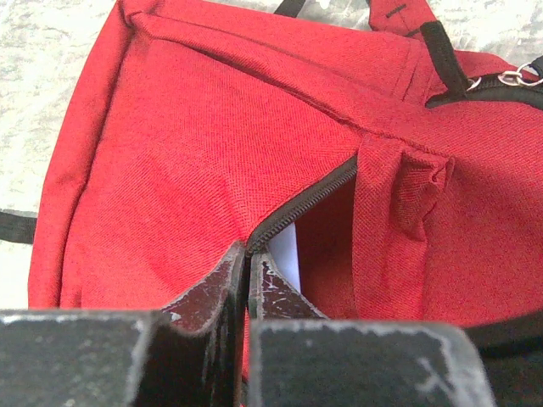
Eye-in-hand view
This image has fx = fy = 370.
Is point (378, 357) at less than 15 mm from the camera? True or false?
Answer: False.
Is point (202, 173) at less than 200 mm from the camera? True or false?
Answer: True.
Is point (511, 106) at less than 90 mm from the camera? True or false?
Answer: False.
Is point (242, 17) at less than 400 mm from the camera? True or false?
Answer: True.
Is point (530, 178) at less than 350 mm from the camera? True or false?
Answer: True.
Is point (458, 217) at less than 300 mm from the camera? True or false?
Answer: True.
